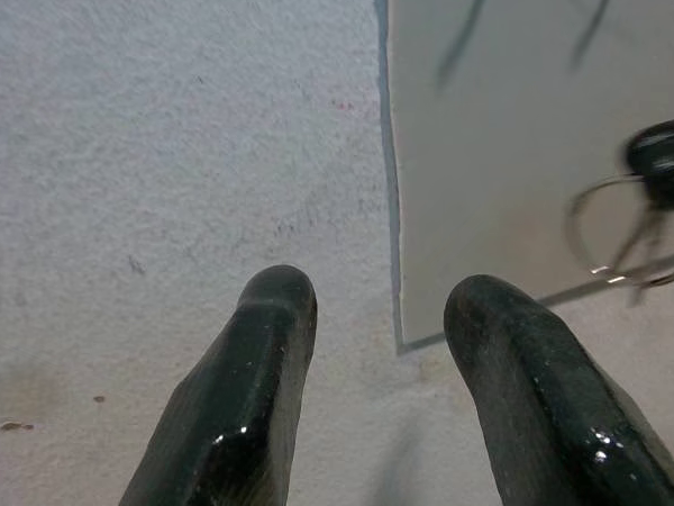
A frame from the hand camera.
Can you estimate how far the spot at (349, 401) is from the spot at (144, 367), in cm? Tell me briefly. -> The 3D distance between the spot at (144, 367) and the spot at (349, 401) comes to 9.8 cm.
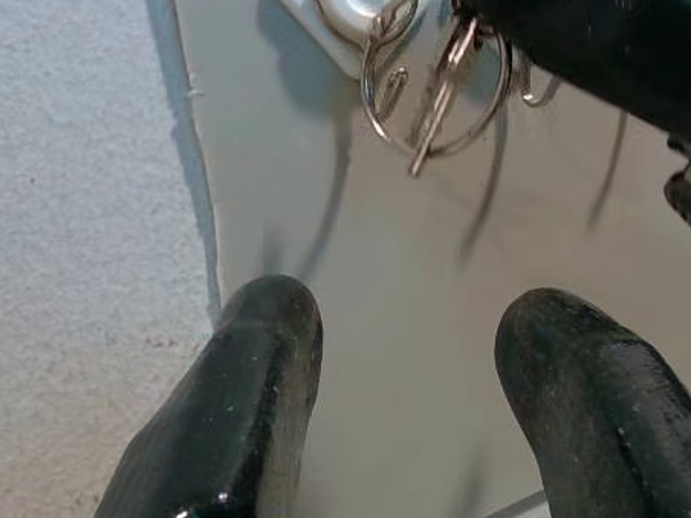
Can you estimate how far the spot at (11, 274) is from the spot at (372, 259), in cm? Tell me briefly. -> The 3D distance between the spot at (372, 259) and the spot at (11, 274) comes to 9.9 cm.
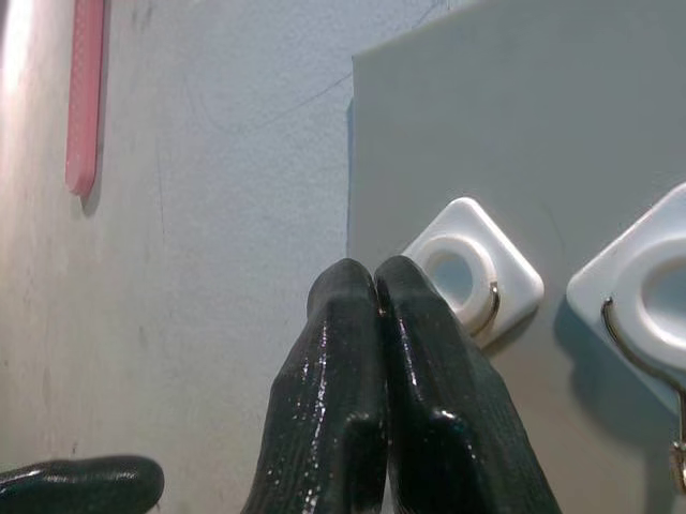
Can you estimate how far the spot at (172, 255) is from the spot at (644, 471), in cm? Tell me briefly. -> The 3D distance between the spot at (644, 471) and the spot at (172, 255) comes to 29.0 cm.
